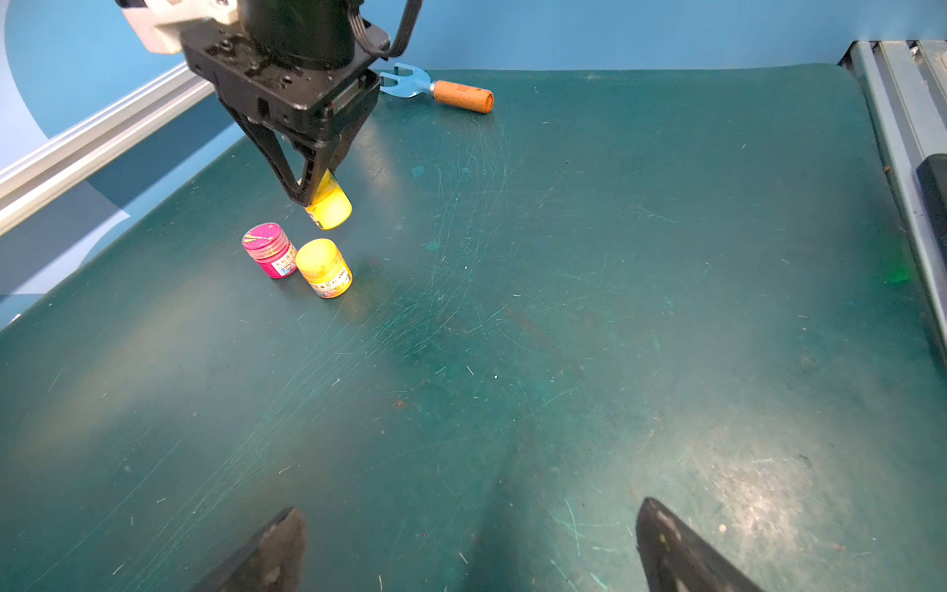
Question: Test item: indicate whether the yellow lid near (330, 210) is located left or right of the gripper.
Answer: Left

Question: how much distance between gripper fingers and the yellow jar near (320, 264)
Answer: 20.7 centimeters

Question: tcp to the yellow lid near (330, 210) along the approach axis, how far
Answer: 19.8 centimeters

